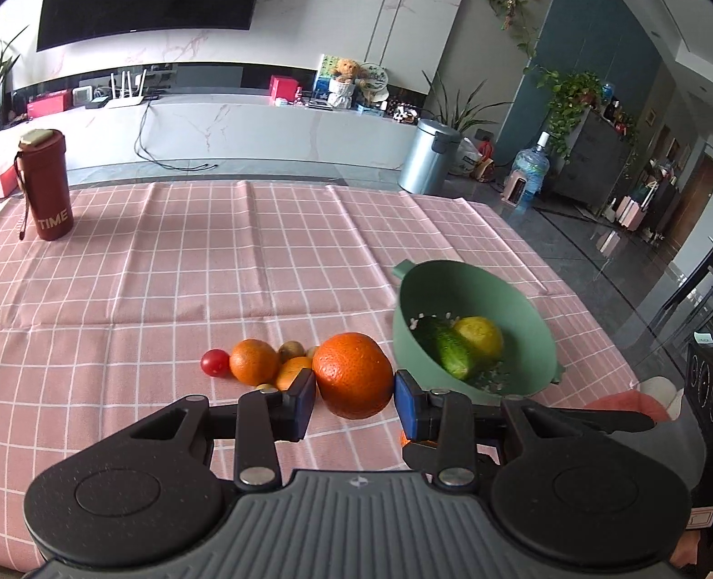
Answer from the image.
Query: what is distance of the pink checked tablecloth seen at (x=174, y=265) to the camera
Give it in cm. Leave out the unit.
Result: 40
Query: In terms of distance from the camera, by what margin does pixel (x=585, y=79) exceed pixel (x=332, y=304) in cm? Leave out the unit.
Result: 150
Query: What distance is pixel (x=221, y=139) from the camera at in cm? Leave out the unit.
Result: 152
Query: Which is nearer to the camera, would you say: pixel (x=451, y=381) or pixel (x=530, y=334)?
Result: pixel (x=451, y=381)
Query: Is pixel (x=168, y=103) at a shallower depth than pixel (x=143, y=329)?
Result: No
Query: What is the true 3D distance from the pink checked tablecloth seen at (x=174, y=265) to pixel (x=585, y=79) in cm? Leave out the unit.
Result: 314
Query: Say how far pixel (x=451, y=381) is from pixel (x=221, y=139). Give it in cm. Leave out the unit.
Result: 170
